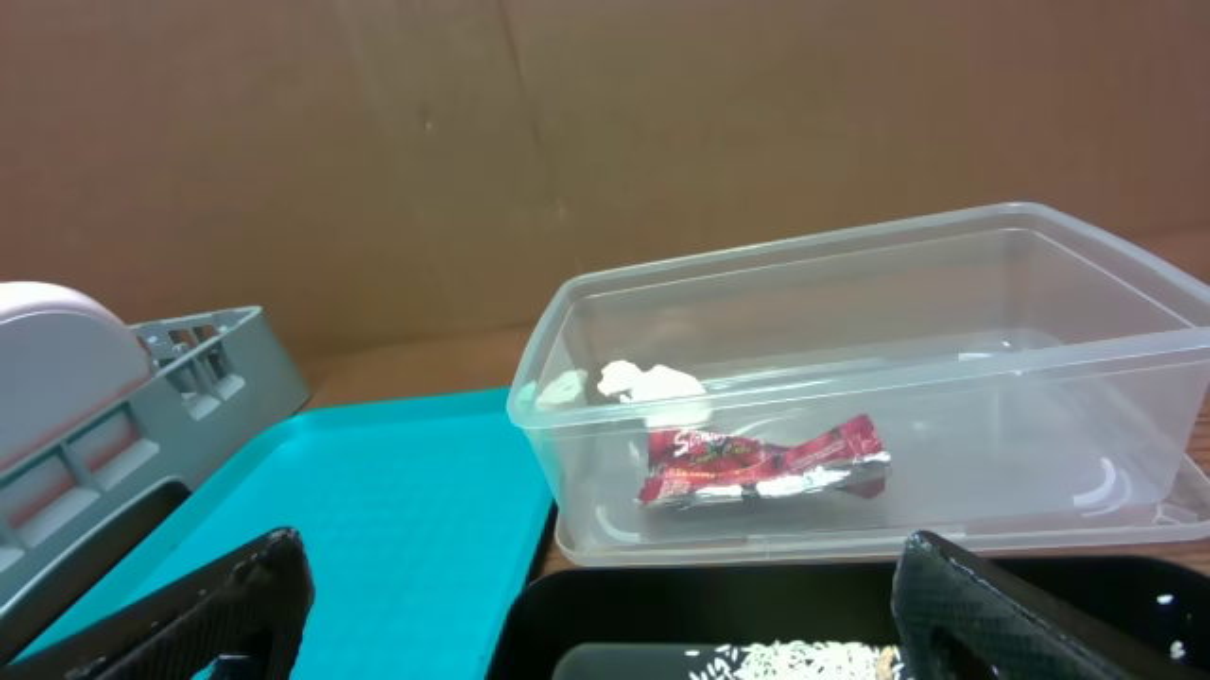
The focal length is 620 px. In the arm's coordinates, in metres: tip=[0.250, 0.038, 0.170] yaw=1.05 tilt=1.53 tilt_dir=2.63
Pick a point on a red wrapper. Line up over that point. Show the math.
Red wrapper: pixel (711, 469)
Where the gripper would land: below the picture
Offset right in the picture ≈ 0.026 m
Offset up in the picture ≈ 0.187 m
Picture right, in the arm's axes = (cos(yaw), sin(yaw)) = (cos(1.05), sin(1.05)) = (0.498, 0.867)
Picture up, in the arm's axes = (-sin(yaw), cos(yaw)) = (-0.867, 0.498)
Move = offset right * picture right + offset up * picture up = 0.026 * (0.498, 0.867) + 0.187 * (-0.867, 0.498) = (-0.149, 0.116) m
Target = tip + move = (0.250, 0.038) + (-0.149, 0.116) = (0.101, 0.154) m
Distance to move = sqrt((-0.149)^2 + 0.116^2) = 0.189 m
Lined up to begin with (within 0.02 m)? 0.189 >= 0.02, so no
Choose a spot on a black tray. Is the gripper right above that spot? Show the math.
Black tray: pixel (704, 607)
Where the gripper would land: below the picture
Offset right in the picture ≈ 0.009 m
Offset up in the picture ≈ 0.121 m
Picture right, in the arm's axes = (cos(yaw), sin(yaw)) = (cos(1.05), sin(1.05)) = (0.498, 0.867)
Picture up, in the arm's axes = (-sin(yaw), cos(yaw)) = (-0.867, 0.498)
Move = offset right * picture right + offset up * picture up = 0.009 * (0.498, 0.867) + 0.121 * (-0.867, 0.498) = (-0.100, 0.068) m
Target = tip + move = (0.250, 0.038) + (-0.100, 0.068) = (0.150, 0.106) m
Distance to move = sqrt((-0.100)^2 + 0.068^2) = 0.121 m
Lined up (within 0.02 m)? 0.121 >= 0.02, so no
